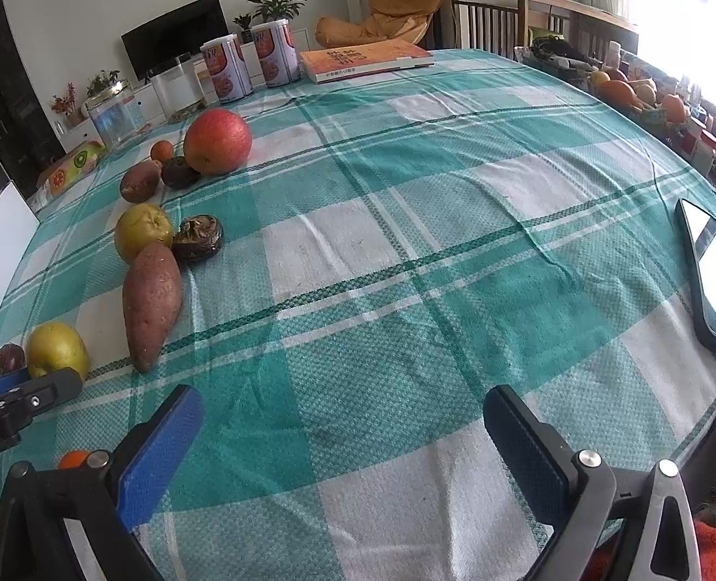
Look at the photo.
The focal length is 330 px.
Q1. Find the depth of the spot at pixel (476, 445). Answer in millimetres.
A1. 123 millimetres.

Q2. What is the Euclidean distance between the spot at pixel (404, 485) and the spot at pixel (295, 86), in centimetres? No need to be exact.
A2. 55 centimetres.

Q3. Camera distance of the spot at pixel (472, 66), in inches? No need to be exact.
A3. 18 inches.

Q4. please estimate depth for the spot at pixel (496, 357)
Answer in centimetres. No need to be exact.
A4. 15 centimetres.

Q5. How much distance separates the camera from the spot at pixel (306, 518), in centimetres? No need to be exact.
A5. 11 centimetres.

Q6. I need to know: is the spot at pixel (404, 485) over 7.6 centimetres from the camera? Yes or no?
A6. Yes.

